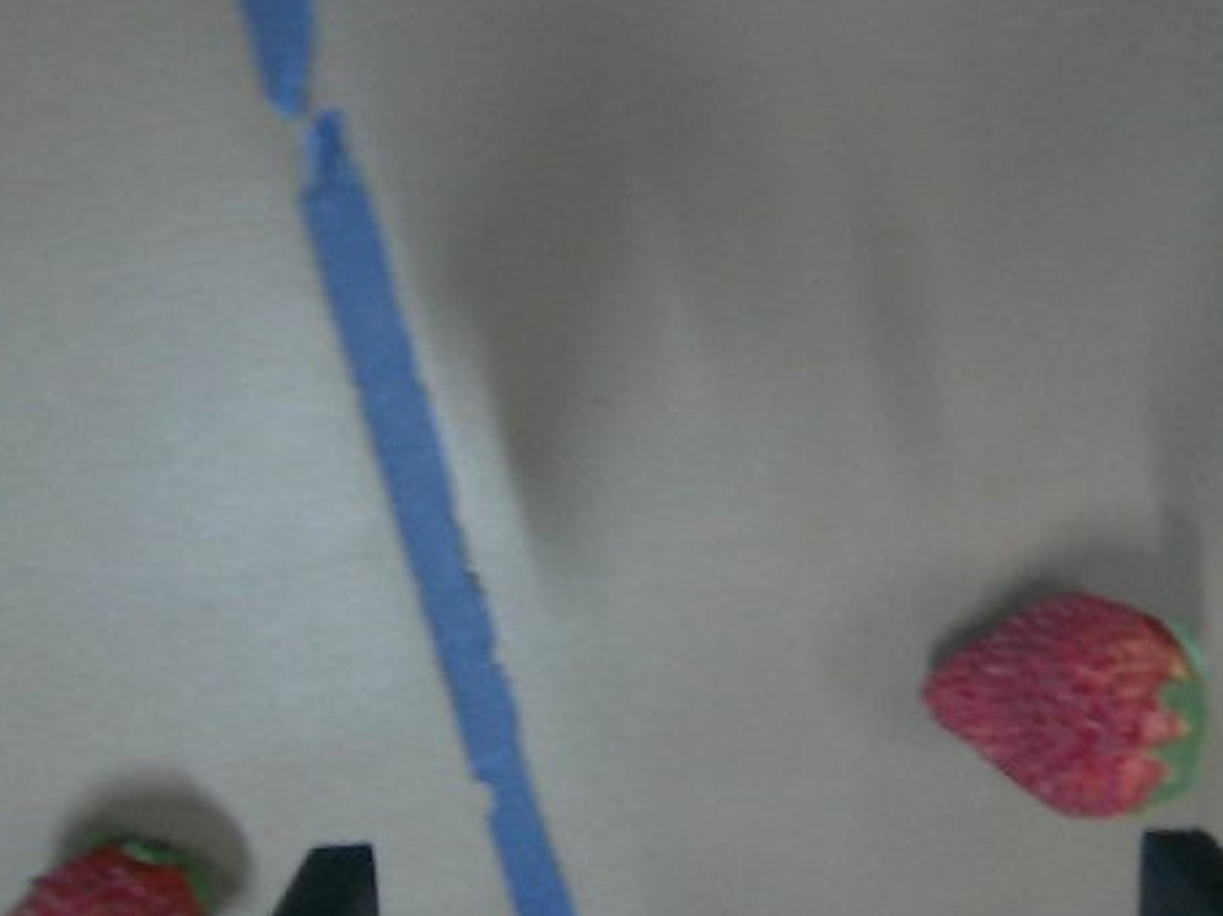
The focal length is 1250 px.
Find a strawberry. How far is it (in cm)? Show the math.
Position in the image: (1073, 696)
Endpoints: (1019, 780), (1147, 614)
Size in the image = sqrt((1147 - 1019)**2 + (780 - 614)**2) = 210 px
Real size ~ 3.0 cm
Depth = focal length * real size / size in the image = 1250 * 3.0 / 210 = 17.9 cm
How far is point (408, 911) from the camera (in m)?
0.213
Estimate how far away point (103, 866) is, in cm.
19.7
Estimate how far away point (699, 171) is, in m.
0.169
